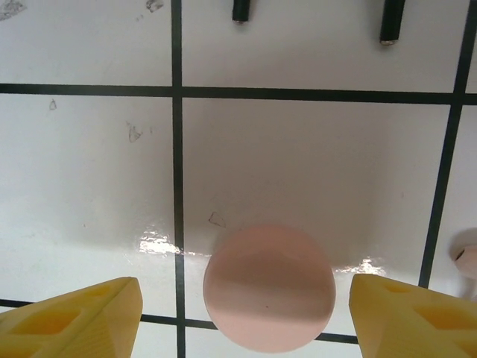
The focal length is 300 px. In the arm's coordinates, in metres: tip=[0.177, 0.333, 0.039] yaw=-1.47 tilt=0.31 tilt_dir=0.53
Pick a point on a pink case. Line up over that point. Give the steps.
Pink case: at (268, 287)
Where the gripper would land: (249, 269)
Offset right in the picture ≈ 0.007 m
Offset up in the picture ≈ -0.007 m
Picture right, in the arm's axes = (cos(yaw), sin(yaw)) = (cos(-1.47), sin(-1.47)) = (0.101, -0.995)
Picture up, in the arm's axes = (-sin(yaw), cos(yaw)) = (0.995, 0.101)
Move = offset right * picture right + offset up * picture up = 0.007 * (0.101, -0.995) + (-0.007) * (0.995, 0.101) = (-0.006, -0.008) m
Target = tip + move = (0.177, 0.333) + (-0.006, -0.008) = (0.171, 0.325) m
Distance to move = sqrt((-0.006)^2 + (-0.008)^2) = 0.010 m
Lined up already (within 0.02 m)? 0.010 < 0.02, so yes
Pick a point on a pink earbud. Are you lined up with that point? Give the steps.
Pink earbud: at (466, 253)
Where the gripper would land: (249, 269)
Offset right in the picture ≈ 0.082 m
Offset up in the picture ≈ 0.002 m
Picture right, in the arm's axes = (cos(yaw), sin(yaw)) = (cos(-1.47), sin(-1.47)) = (0.101, -0.995)
Picture up, in the arm's axes = (-sin(yaw), cos(yaw)) = (0.995, 0.101)
Move = offset right * picture right + offset up * picture up = 0.082 * (0.101, -0.995) + 0.002 * (0.995, 0.101) = (0.010, -0.081) m
Target = tip + move = (0.177, 0.333) + (0.010, -0.081) = (0.187, 0.252) m
Distance to move = sqrt(0.010^2 + (-0.081)^2) = 0.082 m
Lined up (within 0.02 m)? 0.082 >= 0.02, so no
